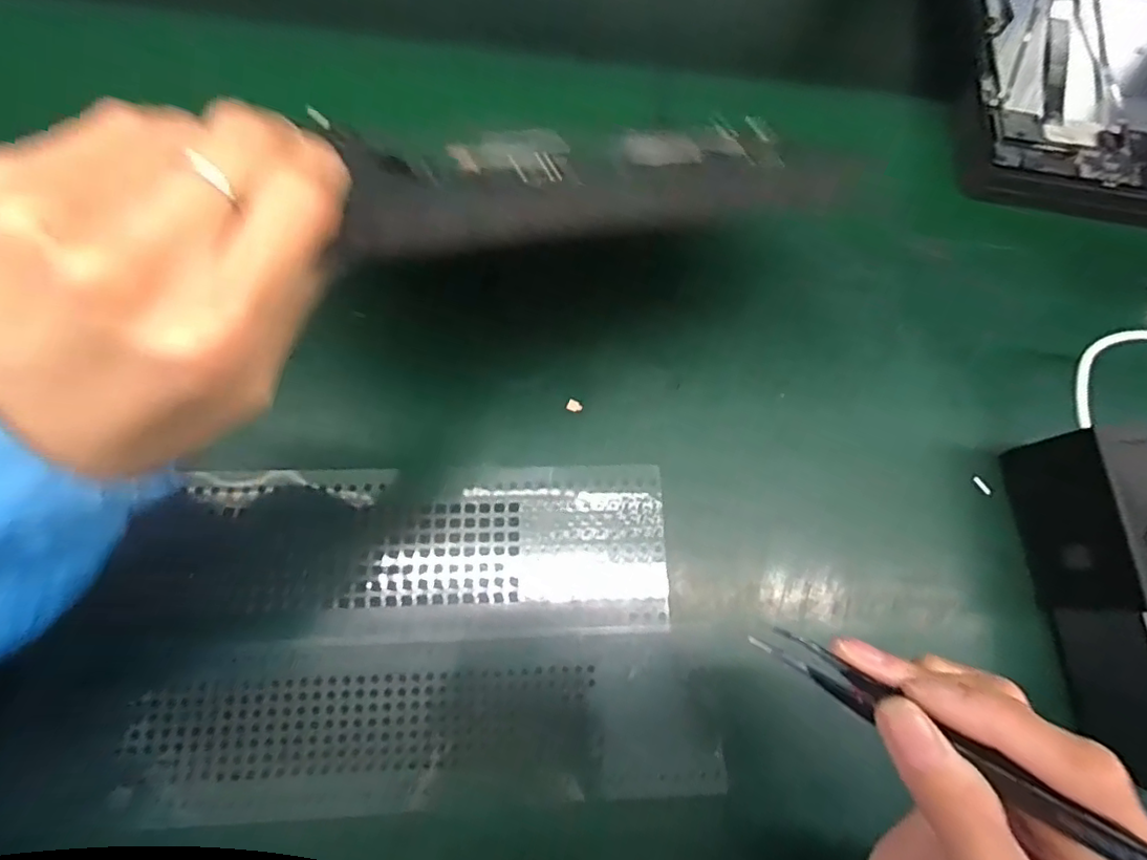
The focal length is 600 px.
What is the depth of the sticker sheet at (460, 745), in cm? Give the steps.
Edge pixels: (120, 753), (709, 718)
Actual size ≈ 25.8 cm
Apparent size = sqrt((709 - 120)^2 + (753 - 718)^2) = 590 px
Distance = focal length * actual size / apparent size = 600 * 25.8 / 590 = 26.2 cm
